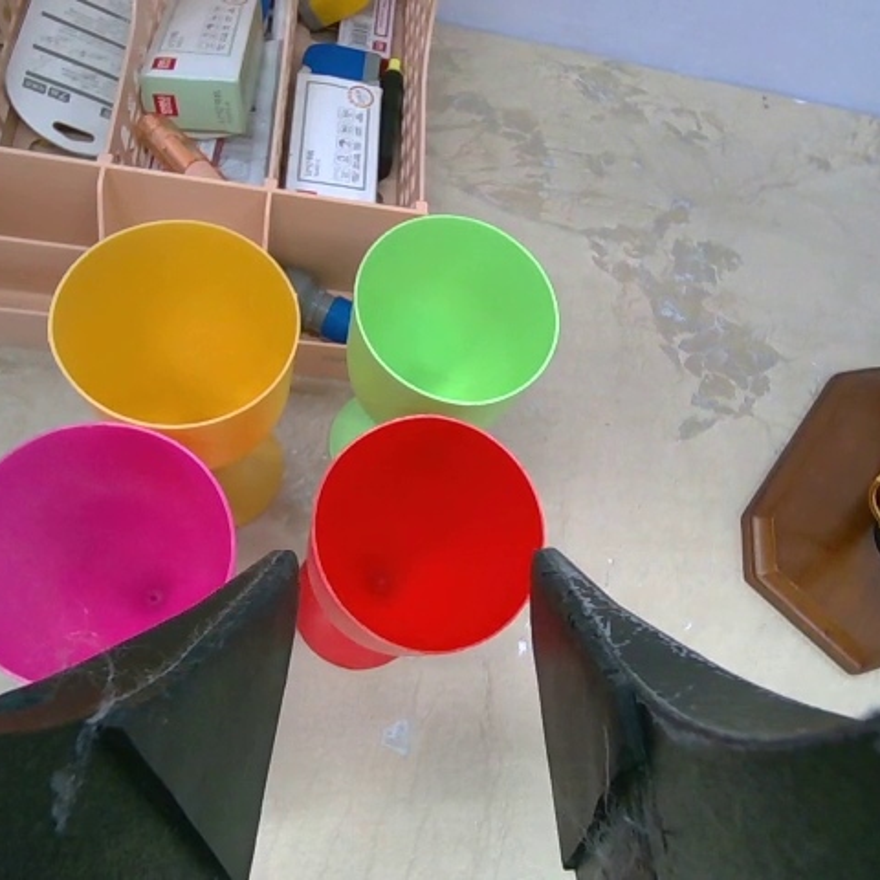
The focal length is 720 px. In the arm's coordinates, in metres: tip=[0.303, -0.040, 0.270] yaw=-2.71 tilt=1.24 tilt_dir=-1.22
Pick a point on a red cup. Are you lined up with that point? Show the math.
Red cup: pixel (429, 530)
Where the gripper would land if it went straight down: (358, 630)
Error right in the image ~ 0.036 m
Error up in the image ~ 0.055 m
Image right, in the arm's axes = (cos(yaw), sin(yaw)) = (cos(-2.71), sin(-2.71)) = (-0.908, -0.418)
Image up, in the arm's axes = (-sin(yaw), cos(yaw)) = (0.418, -0.908)
Move = error right * image right + error up * image up = 0.036 * (-0.908, -0.418) + 0.055 * (0.418, -0.908) = (-0.010, -0.065) m
Target = tip + move = (0.303, -0.040) + (-0.010, -0.065) = (0.293, -0.105) m
Distance to move = sqrt((-0.010)**2 + (-0.065)**2) = 0.066 m
Lined up (within 0.02 m)? 0.066 >= 0.02, so no
